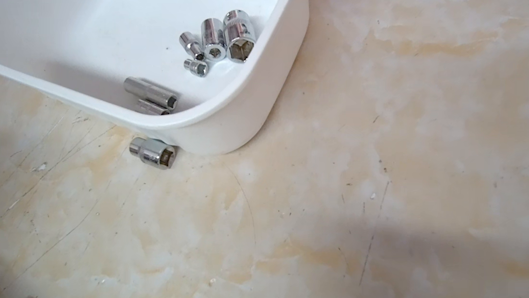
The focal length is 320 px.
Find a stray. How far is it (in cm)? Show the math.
Location: (153, 152)
Edges: (129, 144), (174, 159)
Span in the image = √((174 − 129)² + (159 − 144)²) = 47 px
Physical span ≈ 3.3 cm
Distance from the camera = focal length × physical span ÷ span in the image = 320 × 3.3 ÷ 47 = 22.5 cm
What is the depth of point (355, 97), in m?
0.22
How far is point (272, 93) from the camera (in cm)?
20.8
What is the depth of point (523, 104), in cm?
19.1
